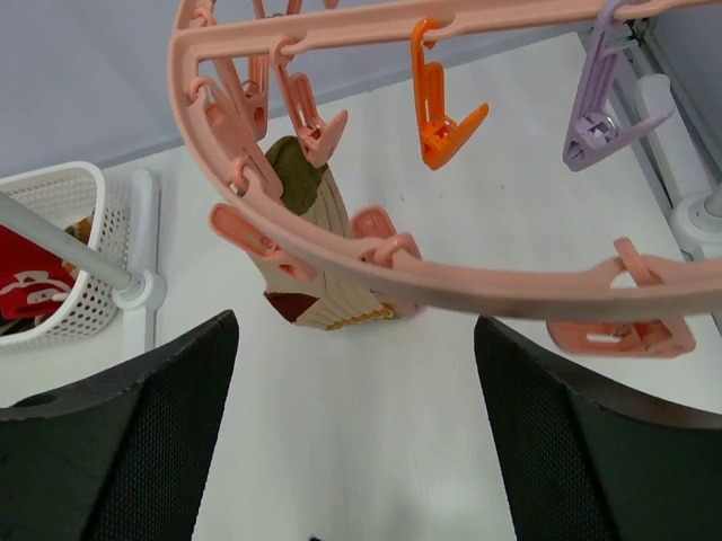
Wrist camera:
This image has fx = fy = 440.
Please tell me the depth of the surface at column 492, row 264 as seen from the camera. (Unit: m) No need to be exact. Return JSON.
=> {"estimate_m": 0.46}
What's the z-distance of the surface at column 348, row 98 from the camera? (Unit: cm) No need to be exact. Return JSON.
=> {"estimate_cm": 61}
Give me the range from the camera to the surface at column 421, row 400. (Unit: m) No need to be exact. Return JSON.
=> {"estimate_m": 0.42}
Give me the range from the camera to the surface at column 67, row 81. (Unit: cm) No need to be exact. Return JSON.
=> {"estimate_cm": 58}
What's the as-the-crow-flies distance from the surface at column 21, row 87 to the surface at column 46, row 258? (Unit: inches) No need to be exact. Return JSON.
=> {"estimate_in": 9}
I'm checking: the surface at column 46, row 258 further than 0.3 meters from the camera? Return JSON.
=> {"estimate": true}
